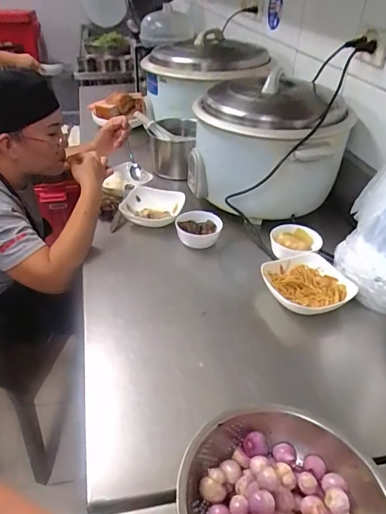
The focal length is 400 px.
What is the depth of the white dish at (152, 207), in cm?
104.8
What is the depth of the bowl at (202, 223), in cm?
96.3
